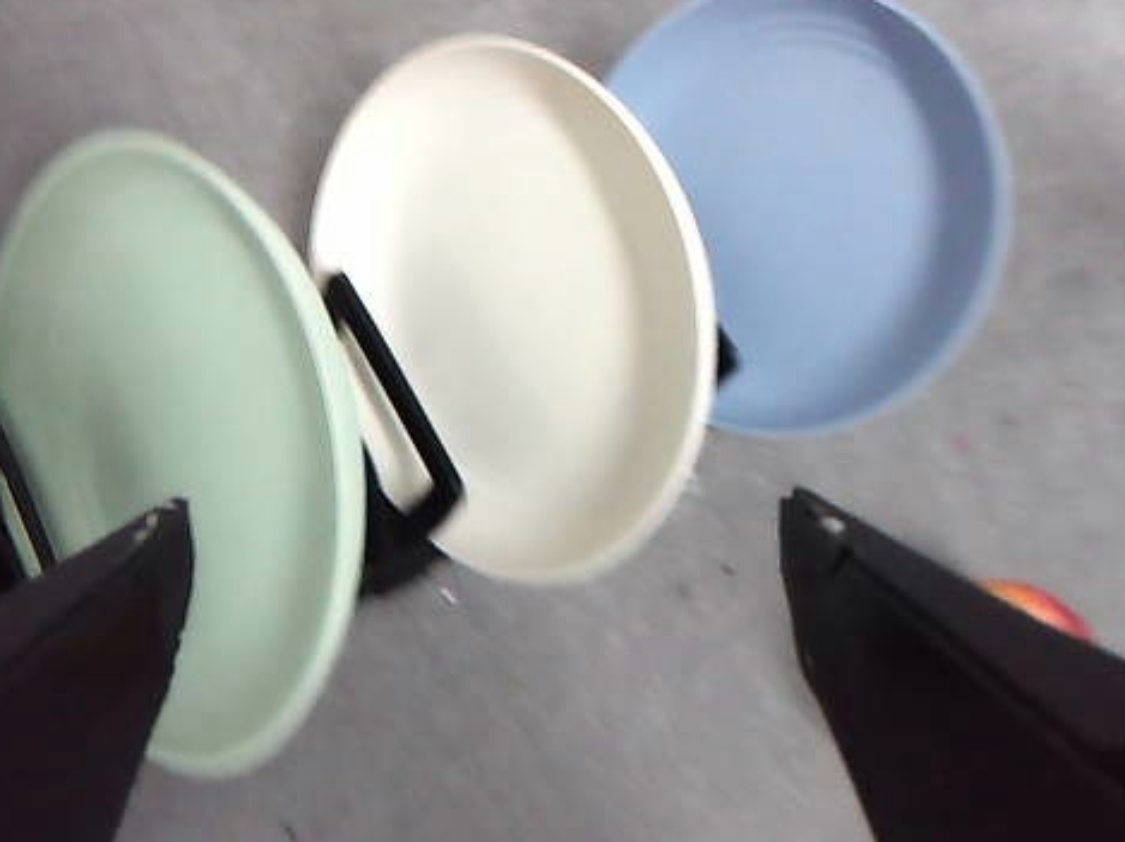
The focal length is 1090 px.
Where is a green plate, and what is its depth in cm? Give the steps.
Location: (164, 356)
Endpoints: (69, 149), (308, 706)
Apparent span = sqrt((308 - 69)^2 + (706 - 149)^2) = 606 px
Physical span ≈ 19.7 cm
Distance = focal length * physical span / apparent span = 1090 * 19.7 / 606 = 35.4 cm
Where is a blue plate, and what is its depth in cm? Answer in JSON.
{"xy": [823, 128], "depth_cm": 47.8}
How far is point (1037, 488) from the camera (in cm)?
56.5
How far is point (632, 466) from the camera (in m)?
0.38
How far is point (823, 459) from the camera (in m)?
0.54
